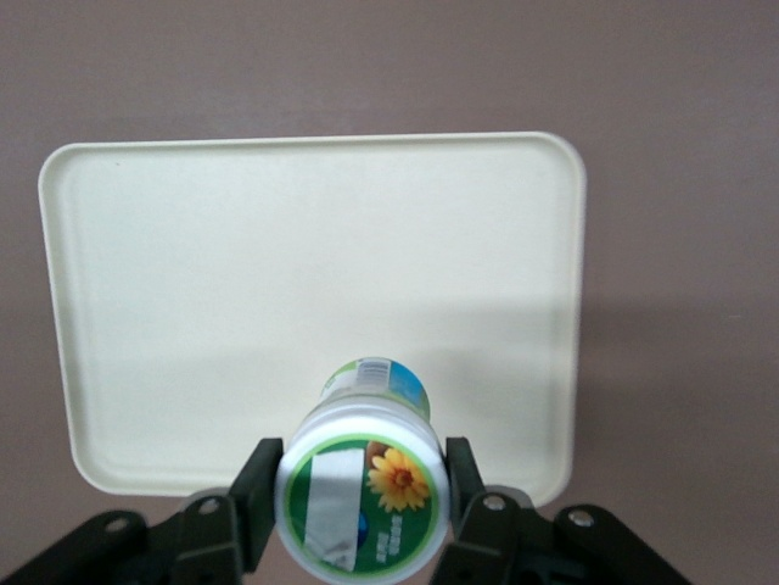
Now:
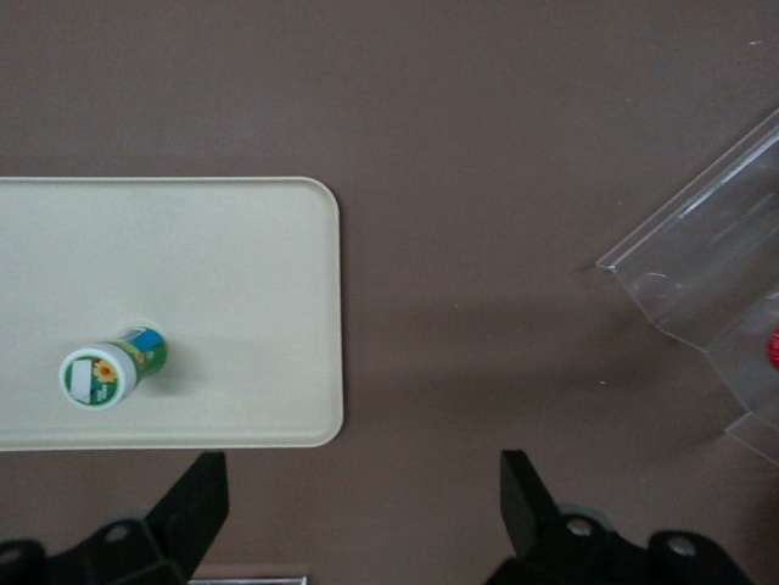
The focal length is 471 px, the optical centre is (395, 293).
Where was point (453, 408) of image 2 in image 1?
[722, 461]
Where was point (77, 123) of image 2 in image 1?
[227, 69]
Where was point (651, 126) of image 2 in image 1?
out of view
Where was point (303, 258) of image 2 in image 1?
[524, 248]
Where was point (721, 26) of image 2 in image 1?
out of view
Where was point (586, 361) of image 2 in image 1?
out of view
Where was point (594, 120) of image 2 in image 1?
out of view
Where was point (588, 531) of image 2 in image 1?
on the gripper
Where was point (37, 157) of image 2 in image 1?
[176, 116]
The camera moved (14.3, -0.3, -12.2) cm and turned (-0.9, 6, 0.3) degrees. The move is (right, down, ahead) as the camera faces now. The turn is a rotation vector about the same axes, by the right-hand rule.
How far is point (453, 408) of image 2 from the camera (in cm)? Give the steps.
Match in image 1: (722, 461)
Lens distortion: small
Without the rotation = (722, 461) rotated by (0.9, -6, -0.3) degrees = (653, 441)
Shift in x = 653 - 453 = 200 px
Pixels from centre = 653 - 395 = 258 px
Depth = (focal length × move right - pixels from centre × move ahead) / shift = (471 × 14.3 - 258 × (-12.2)) / 200 = (6735.3 - (-3147.6)) / 200 = 9882.9 / 200 = 49.4 cm
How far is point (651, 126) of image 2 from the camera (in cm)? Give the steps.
Match in image 1: out of view, so can't triangulate
Depth by eye ≈ 44.5 cm
